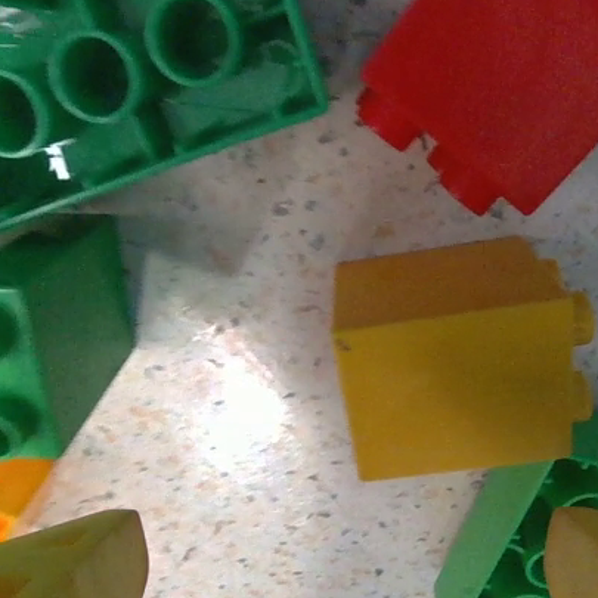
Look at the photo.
1. Suppose the image is mirrored across its horizontal midline. Is the yellow brick at [456, 338] then right or left of centre?
right
2. To retreat from the yellow brick at [456, 338], should a gripper at the image's centre head right or left in the picture?
left
